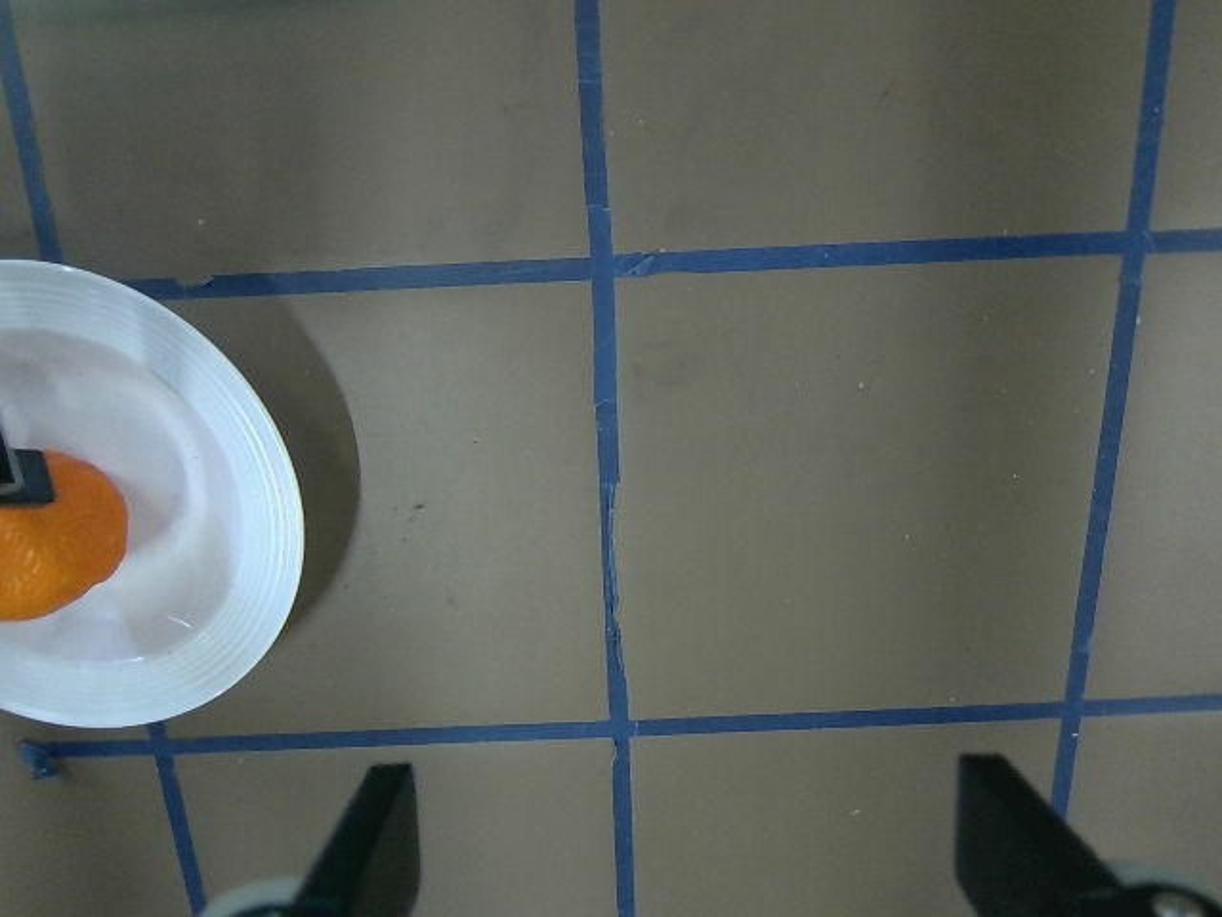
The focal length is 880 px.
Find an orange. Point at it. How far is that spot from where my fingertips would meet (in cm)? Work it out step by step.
Where the fingertips would meet: at (682, 784), depth ≈ 16.0 cm
Orange: at (65, 545), depth ≈ 37.1 cm
Ahead = object depth - fingertip depth = 37.1 - 16.0 = 21.1 cm
Right of the fingertips ≈ -24.6 cm
Down from the fingertips ≈ -2.1 cm
Straight-line distance = √(ahead² + right² + down²) = √(21.1² + (-24.6)² + (-2.1)²) = 32.5 cm
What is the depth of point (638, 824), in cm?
48.5
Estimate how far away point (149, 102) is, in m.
0.373
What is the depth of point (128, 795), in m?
0.480
